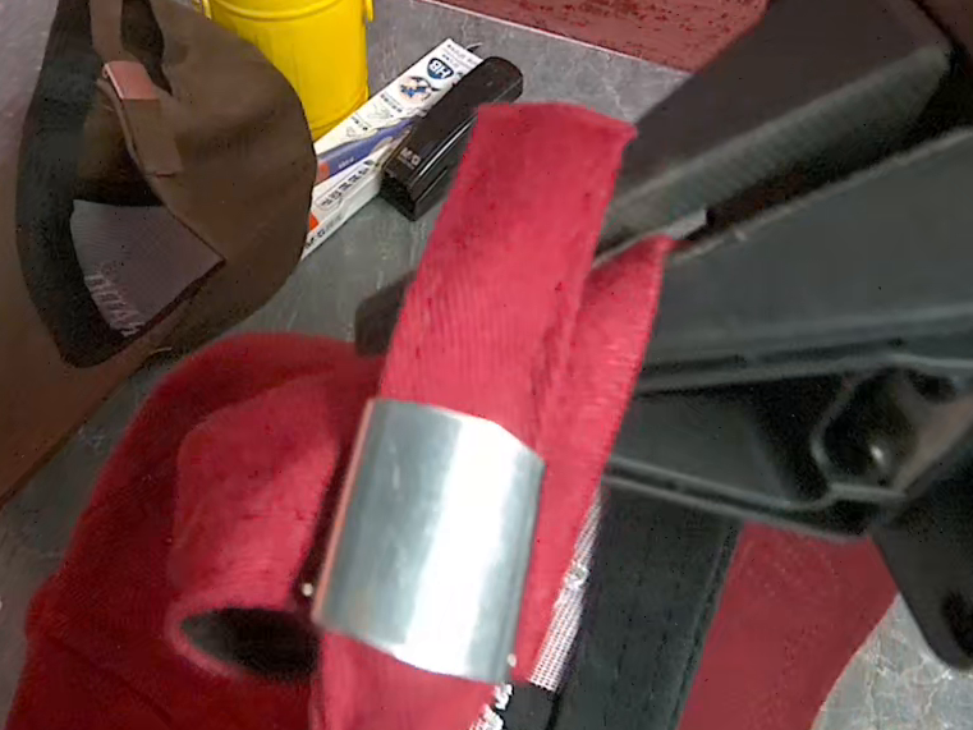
<question>Ignore everything else; how wide is the silver metal buckle in cm? No need to be exact. Answer in JSON.</question>
<answer>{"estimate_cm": 2}</answer>
